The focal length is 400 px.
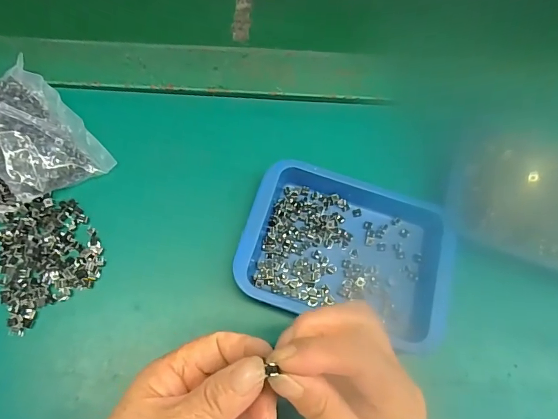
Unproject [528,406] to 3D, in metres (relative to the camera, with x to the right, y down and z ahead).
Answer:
(0.179, 0.142, 0.302)

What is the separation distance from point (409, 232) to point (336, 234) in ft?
0.205

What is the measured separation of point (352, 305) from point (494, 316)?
0.199 meters

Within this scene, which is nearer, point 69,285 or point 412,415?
point 412,415

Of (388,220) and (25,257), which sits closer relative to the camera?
(25,257)

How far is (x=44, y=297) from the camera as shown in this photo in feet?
0.925

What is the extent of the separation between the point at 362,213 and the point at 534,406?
18.3 cm

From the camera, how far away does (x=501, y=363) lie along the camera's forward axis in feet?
1.037

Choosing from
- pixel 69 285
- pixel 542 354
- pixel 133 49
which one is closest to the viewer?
pixel 69 285

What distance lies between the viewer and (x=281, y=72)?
380 mm

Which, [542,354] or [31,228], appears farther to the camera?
[542,354]

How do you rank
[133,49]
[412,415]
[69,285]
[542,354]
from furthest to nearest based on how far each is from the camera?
1. [133,49]
2. [542,354]
3. [69,285]
4. [412,415]

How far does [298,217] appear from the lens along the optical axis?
0.329m

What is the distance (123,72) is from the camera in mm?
363

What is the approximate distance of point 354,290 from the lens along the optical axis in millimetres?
312

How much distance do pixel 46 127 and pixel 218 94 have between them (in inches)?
5.93

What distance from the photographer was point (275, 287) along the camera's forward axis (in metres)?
0.305

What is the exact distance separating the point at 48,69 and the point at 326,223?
0.927 feet

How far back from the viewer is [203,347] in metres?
0.215

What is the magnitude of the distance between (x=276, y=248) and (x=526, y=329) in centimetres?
21.8

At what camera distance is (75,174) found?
31.6 centimetres

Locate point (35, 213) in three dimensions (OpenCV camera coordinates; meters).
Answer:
(-0.193, 0.004, 0.302)

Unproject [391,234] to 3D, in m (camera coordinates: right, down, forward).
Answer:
(0.093, 0.021, 0.337)
